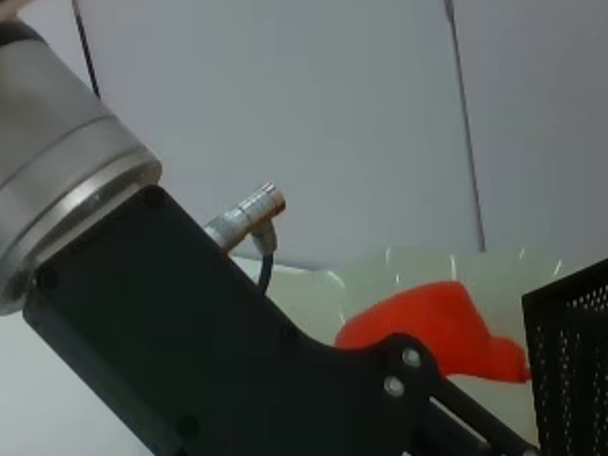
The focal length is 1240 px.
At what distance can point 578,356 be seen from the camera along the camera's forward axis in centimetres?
37.4

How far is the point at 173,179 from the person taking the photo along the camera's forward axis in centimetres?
96.2

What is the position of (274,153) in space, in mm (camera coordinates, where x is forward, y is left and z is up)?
(851, 20, 51)

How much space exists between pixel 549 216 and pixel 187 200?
35.8cm

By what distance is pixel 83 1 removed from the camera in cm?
98.5

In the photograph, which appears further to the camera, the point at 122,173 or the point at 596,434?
the point at 596,434

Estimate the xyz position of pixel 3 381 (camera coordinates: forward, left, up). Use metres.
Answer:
(0.740, 0.177, -0.091)

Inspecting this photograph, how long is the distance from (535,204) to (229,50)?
10.74 inches

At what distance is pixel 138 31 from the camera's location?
3.076 ft

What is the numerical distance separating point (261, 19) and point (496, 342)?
33.4 centimetres

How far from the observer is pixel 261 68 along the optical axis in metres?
0.834

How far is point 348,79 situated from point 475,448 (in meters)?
0.488

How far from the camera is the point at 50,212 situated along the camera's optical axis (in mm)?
274

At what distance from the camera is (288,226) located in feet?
2.833

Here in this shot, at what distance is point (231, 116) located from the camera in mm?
877

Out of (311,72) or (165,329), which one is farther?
(311,72)

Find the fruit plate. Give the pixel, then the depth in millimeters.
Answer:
[510, 270], 616 millimeters

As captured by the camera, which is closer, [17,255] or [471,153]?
[17,255]

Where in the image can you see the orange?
(424,325)
